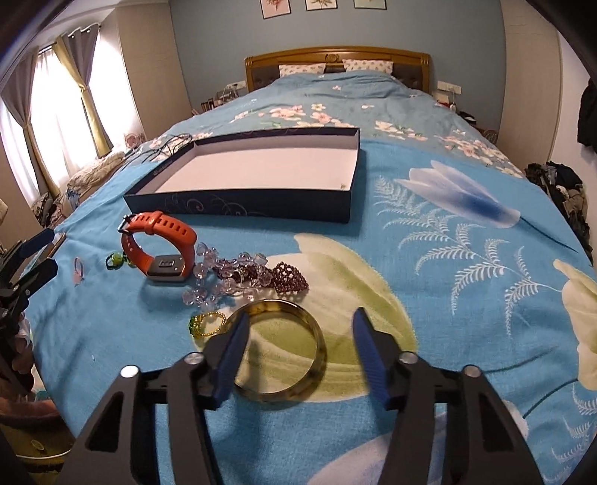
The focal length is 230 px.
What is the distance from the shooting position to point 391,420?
0.284 ft

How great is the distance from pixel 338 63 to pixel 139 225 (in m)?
2.24

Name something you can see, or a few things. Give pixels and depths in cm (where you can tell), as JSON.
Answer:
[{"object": "amber-green translucent bangle", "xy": [317, 358]}, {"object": "watch strap", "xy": [161, 246], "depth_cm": 20.1}, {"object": "bedspread", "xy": [429, 291], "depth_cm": 13.5}, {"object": "dark garnet beaded bracelet", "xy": [287, 278]}, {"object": "box", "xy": [239, 209], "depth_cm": 20.9}, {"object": "green stone", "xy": [205, 325], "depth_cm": 13.9}]

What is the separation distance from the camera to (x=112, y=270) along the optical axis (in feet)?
0.61

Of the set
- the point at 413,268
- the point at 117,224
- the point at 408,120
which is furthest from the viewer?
the point at 408,120

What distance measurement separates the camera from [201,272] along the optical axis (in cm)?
15.7

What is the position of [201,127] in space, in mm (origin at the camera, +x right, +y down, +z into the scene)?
(-508, -673, 963)

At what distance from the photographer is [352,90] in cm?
126.4

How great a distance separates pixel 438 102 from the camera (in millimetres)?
1024

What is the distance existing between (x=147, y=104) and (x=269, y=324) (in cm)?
281.3

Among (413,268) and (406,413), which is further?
(413,268)

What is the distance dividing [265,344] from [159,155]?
3.225ft

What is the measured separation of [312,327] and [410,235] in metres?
0.11

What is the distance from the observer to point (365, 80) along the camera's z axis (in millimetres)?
1325

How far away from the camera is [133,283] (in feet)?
0.56

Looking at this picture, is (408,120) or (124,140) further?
(124,140)

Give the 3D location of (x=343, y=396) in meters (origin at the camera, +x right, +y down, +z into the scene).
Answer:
(0.022, 0.071, 0.100)

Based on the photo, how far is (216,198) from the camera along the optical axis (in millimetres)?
205
